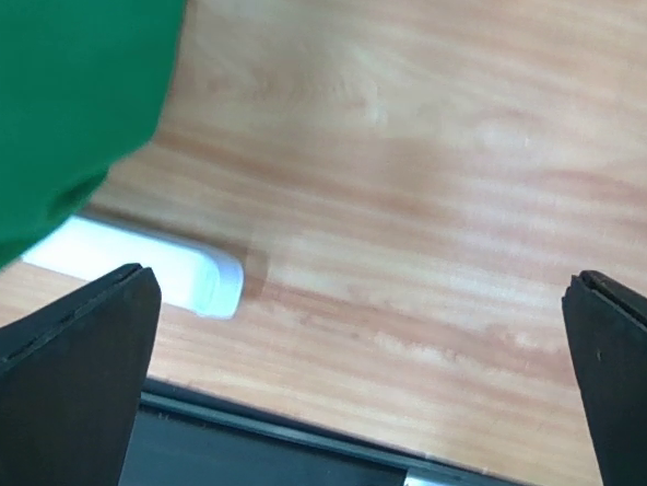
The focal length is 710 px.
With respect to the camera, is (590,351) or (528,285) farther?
(528,285)

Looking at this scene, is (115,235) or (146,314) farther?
(115,235)

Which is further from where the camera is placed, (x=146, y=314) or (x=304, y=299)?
(x=304, y=299)

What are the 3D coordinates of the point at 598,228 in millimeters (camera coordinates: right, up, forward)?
(142, 8, 356)

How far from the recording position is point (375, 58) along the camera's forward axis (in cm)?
35.3

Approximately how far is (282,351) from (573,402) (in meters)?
0.156

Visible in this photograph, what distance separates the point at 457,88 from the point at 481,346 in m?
0.135

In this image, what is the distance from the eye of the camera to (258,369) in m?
0.384

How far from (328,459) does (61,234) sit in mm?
183

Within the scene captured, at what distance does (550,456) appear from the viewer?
1.239 feet

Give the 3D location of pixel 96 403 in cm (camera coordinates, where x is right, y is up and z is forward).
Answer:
(-3.7, -2.6, 12.0)

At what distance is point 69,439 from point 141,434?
0.300 metres

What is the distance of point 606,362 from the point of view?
121mm

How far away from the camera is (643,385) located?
10.5 centimetres

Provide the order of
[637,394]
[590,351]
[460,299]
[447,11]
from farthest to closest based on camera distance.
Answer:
[460,299]
[447,11]
[590,351]
[637,394]

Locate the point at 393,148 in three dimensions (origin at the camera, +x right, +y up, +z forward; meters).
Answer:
(0.037, 0.049, 0.359)

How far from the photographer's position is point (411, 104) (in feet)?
1.163

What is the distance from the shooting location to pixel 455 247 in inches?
14.34

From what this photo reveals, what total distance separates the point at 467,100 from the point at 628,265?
0.392 ft

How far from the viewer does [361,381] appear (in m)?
0.381

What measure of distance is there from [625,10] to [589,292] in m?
0.264

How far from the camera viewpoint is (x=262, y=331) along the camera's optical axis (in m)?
0.381

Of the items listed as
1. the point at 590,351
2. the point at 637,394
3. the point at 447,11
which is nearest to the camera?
the point at 637,394
